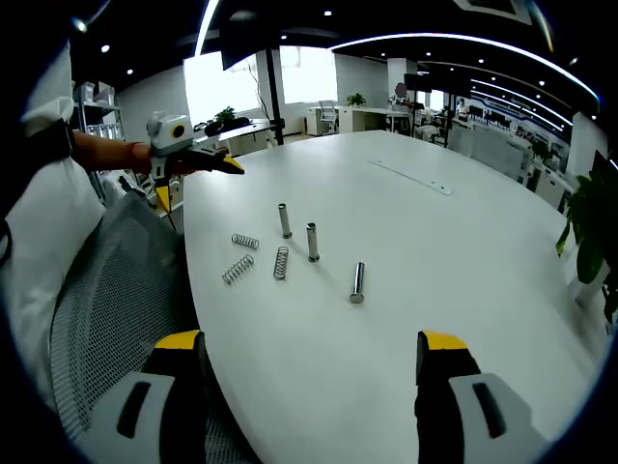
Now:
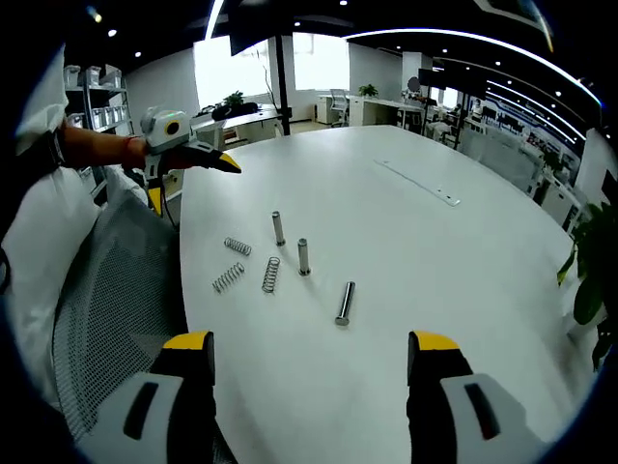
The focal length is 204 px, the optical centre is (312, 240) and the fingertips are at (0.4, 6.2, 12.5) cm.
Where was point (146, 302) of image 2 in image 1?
[151, 299]
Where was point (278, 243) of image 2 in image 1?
[285, 235]
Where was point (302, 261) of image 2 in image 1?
[311, 247]
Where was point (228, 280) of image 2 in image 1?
[238, 272]
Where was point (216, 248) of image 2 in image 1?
[224, 244]
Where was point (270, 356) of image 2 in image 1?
[286, 339]
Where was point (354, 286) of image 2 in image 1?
[363, 266]
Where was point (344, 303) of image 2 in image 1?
[356, 281]
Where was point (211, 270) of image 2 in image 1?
[220, 264]
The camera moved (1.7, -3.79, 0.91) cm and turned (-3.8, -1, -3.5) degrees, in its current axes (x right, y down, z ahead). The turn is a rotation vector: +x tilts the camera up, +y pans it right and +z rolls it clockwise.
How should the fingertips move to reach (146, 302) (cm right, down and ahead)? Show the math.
Match in image 1: (151, 299)
Lens distortion: too large to triangulate
Estimated depth ≈ 20.6 cm
Right of the camera ≈ -23.4 cm
Down from the camera ≈ 8.7 cm
From the fingertips = (right, down, depth) − fingertips = (-23.4, 8.7, 20.6) − (0.4, 6.2, 12.5) = (-23.8, 2.5, 8.1) cm
If I closed now, would that point be between the fingertips? no
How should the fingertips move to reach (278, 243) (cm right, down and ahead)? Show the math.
Match in image 1: (285, 235)
Lens distortion: small
Corrected for the turn = (285, 235) rotated by (3.8, 1, 3.5) degrees = (289, 220)
Parallax in y = 220 − 243 = -23 px
Pixels from centre = 220 − 240 = -20 px
Depth = (focal length × move down − pixels from centre × move ahead) / parallax = (204 × (-3.79) − (-20) × 0.91) / (-23) = (-773.16 − (-18.2)) / (-23) = -754.96 / (-23) = 32.8 cm
Right of the camera = (x − centre x) × depth / focal length = (278 − 312) × 32.8 / 204 = -5.5 cm
Down from the camera = (y − centre y) × depth / focal length = (243 − 240) × 32.8 / 204 = 0.5 cm
From the fingertips = (right, down, depth) − fingertips = (-5.5, 0.5, 32.8) − (0.4, 6.2, 12.5) = (-5.9, -5.7, 20.3) cm
If I closed now, would that point be between the fingertips? no
